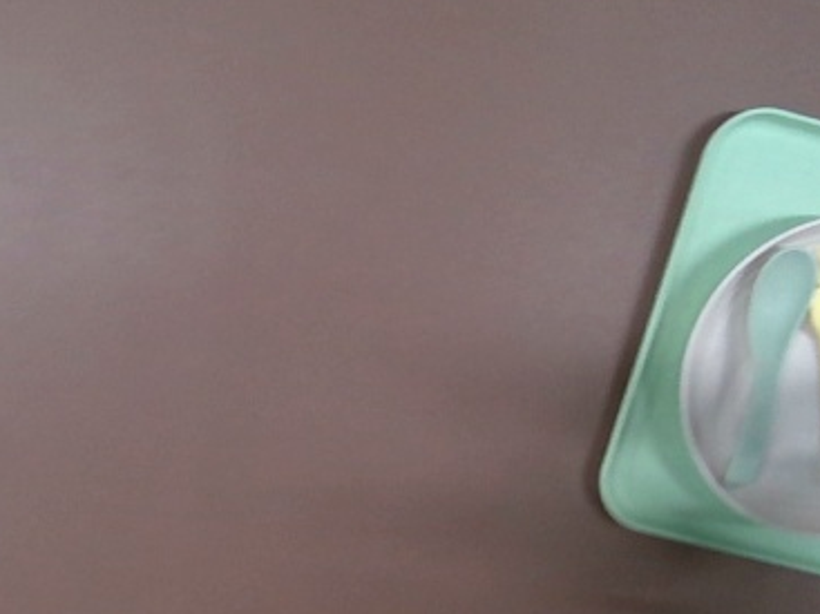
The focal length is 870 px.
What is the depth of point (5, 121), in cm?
52.4
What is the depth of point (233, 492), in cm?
56.2
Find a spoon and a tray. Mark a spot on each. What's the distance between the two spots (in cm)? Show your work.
Spoon: pixel (783, 289), depth ≈ 52.2 cm
Tray: pixel (778, 170), depth ≈ 52.3 cm
Difference in the image plane ≈ 7.2 cm
Depth difference = 52.3 − 52.2 = 0.1 cm
Total distance = √(difference in the image plane² + depth difference²) = √(7.2² + 0.1²) = 7.2 cm
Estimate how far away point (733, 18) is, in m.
0.512
